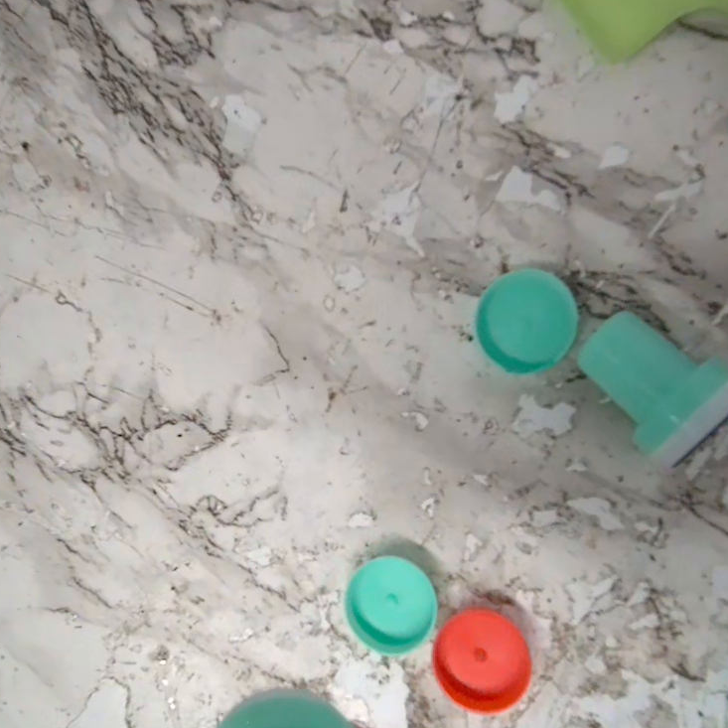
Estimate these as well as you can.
(1) Moving sideways at a steady speed, the red cap at (485,667) would exit the picture slowest by heading which way, right or left?
Solution: left
(2) With pixel rows counted downward from the top edge, which has the smaller row number, the teal cap at (524,312) or the red cap at (485,667)?
Solution: the teal cap
(3) Scanning the photo from its left edge to its right, does the centre come after or before the teal cap at (524,312)?
Solution: before
